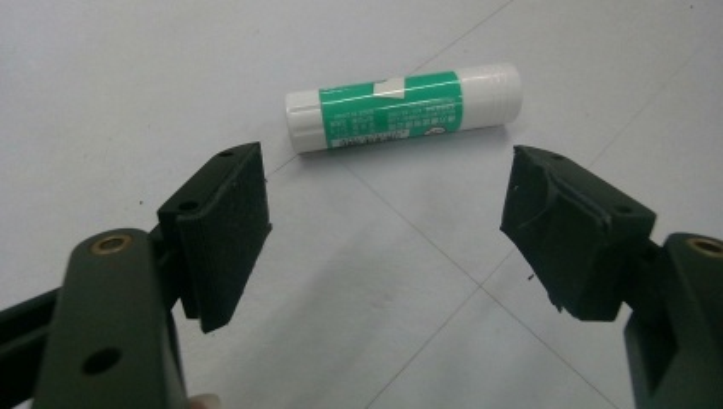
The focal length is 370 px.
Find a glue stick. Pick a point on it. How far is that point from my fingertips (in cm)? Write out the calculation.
Where the fingertips would meet: pixel (378, 188), depth ≈ 10.8 cm
Glue stick: pixel (468, 97), depth ≈ 15.0 cm
Forward = object depth - fingertip depth = 15.0 - 10.8 = 4.2 cm
Right of the fingertips ≈ 3.8 cm
Down from the fingertips ≈ -3.9 cm
Straight-line distance = √(forward² + right² + down²) = √(4.2² + 3.8² + (-3.9)²) = 6.9 cm
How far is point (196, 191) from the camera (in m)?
0.08
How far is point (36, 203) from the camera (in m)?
0.16
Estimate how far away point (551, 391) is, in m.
0.12
